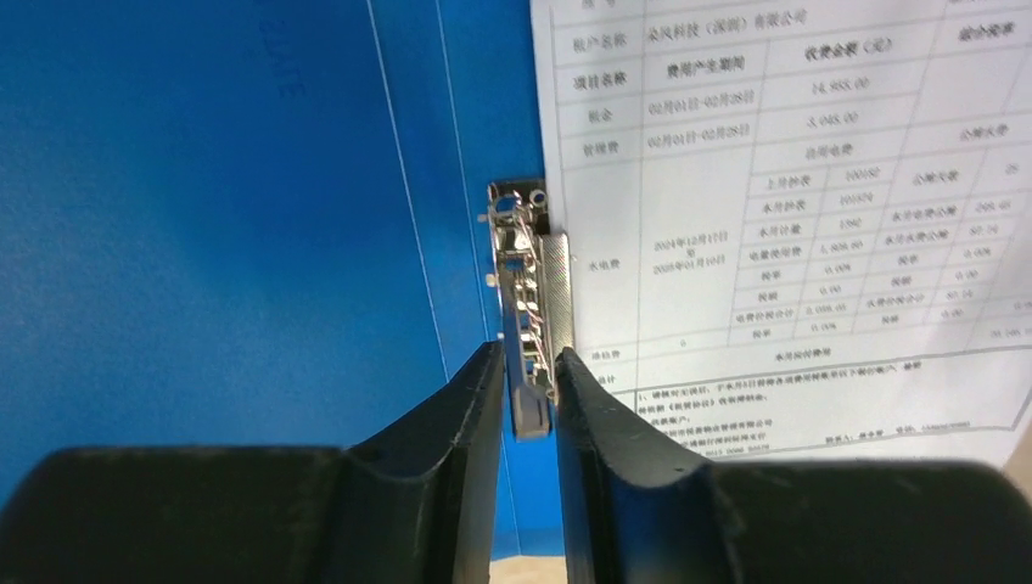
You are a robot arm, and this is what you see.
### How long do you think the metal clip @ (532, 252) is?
The span of the metal clip @ (532, 252) along its longest direction is 0.089 m.

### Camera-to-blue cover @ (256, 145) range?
The depth at the blue cover @ (256, 145) is 0.162 m.

